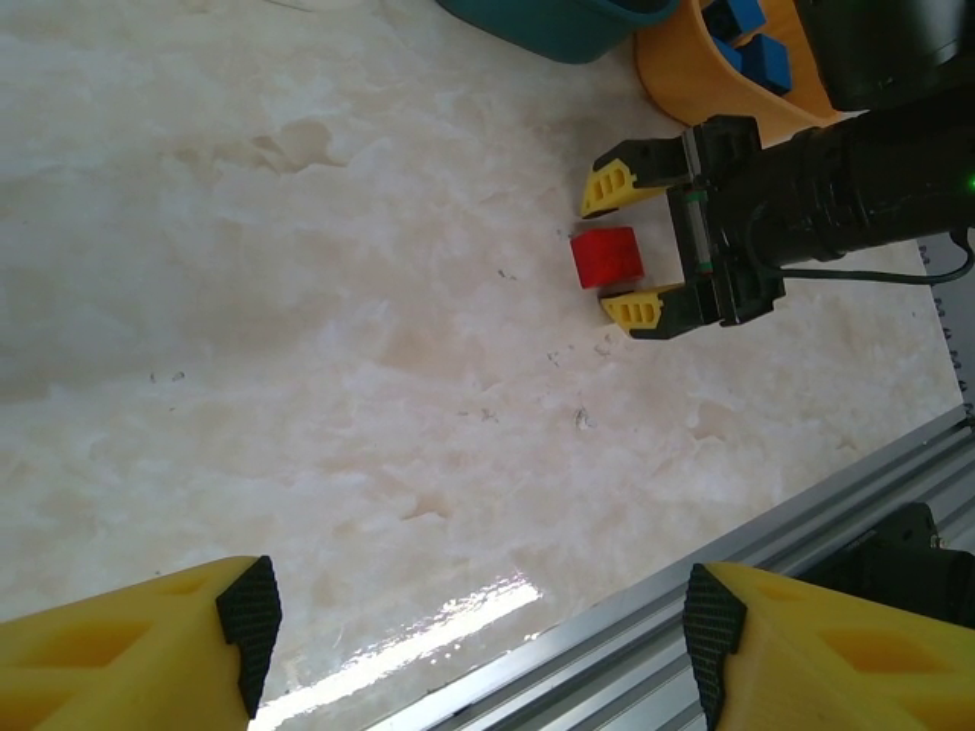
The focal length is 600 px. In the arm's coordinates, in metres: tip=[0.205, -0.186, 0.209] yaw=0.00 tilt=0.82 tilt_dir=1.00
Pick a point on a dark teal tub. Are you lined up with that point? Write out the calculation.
Dark teal tub: pixel (570, 31)
Spot straight below the gripper: (255, 530)
Offset right in the picture ≈ 0.147 m
Offset up in the picture ≈ 0.284 m
Picture right, in the arm's axes = (cos(yaw), sin(yaw)) = (cos(0.00), sin(0.00)) = (1.000, 0.000)
Picture up, in the arm's axes = (-sin(yaw), cos(yaw)) = (0.000, 1.000)
Move = offset right × picture right + offset up × picture up = 0.147 × (1.000, 0.000) + 0.284 × (0.000, 1.000) = (0.147, 0.284) m
Target = tip + move = (0.205, -0.186) + (0.147, 0.284) = (0.352, 0.098) m
Length of the move = √(0.147² + 0.284²) = 0.320 m
Lined up (within 0.02 m)? 0.320 ≥ 0.02, so no
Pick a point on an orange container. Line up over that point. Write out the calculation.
Orange container: pixel (686, 75)
Spot straight below the gripper: (255, 530)
Offset right in the picture ≈ 0.239 m
Offset up in the picture ≈ 0.287 m
Picture right, in the arm's axes = (cos(yaw), sin(yaw)) = (cos(0.00), sin(0.00)) = (1.000, 0.000)
Picture up, in the arm's axes = (-sin(yaw), cos(yaw)) = (0.000, 1.000)
Move = offset right × picture right + offset up × picture up = 0.239 × (1.000, 0.000) + 0.287 × (0.000, 1.000) = (0.239, 0.287) m
Target = tip + move = (0.205, -0.186) + (0.239, 0.287) = (0.444, 0.101) m
Length of the move = √(0.239² + 0.287²) = 0.373 m
Lined up already (within 0.02 m)? 0.373 ≥ 0.02, so no
